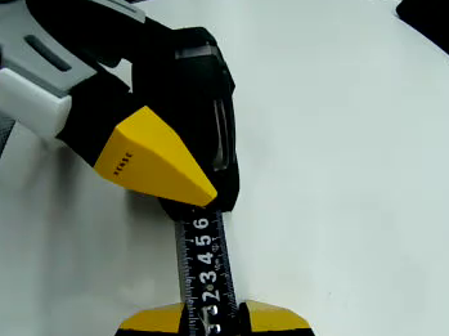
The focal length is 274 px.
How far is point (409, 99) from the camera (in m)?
0.203
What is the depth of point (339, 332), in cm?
11.0
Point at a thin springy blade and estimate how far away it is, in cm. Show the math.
Pixel: (199, 265)
Opposite edges: (183, 279), (230, 273)
Size in pixels = √((230 − 183)² + (279 − 273)²) = 47 px
Actual size ≈ 2.2 cm
Depth = focal length × actual size ÷ size in pixels = 274 × 2.2 ÷ 47 = 12.8 cm
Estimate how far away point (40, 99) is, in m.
0.084
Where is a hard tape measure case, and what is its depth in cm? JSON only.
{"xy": [202, 117], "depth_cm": 11.2}
